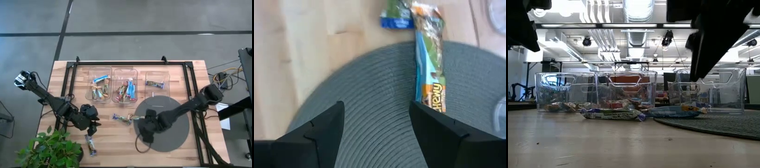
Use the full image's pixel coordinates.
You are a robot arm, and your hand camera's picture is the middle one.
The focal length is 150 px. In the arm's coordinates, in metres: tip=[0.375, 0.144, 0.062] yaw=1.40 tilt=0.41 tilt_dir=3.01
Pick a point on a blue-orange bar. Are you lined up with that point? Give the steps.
Blue-orange bar: pixel (430, 79)
Spot straight below the gripper: (376, 102)
Offset right in the picture ≈ 0.056 m
Offset up in the picture ≈ 0.025 m
Picture right, in the arm's axes = (cos(yaw), sin(yaw)) = (cos(1.40), sin(1.40)) = (0.170, 0.985)
Picture up, in the arm's axes = (-sin(yaw), cos(yaw)) = (-0.985, 0.170)
Move = offset right × picture right + offset up × picture up = 0.056 × (0.170, 0.985) + 0.025 × (-0.985, 0.170) = (-0.015, 0.059) m
Goal = tip + move = (0.375, 0.144) + (-0.015, 0.059) = (0.360, 0.203) m
Length of the move = √((-0.015)² + 0.059²) = 0.061 m
Lined up (within 0.02 m)? 0.061 ≥ 0.02, so no
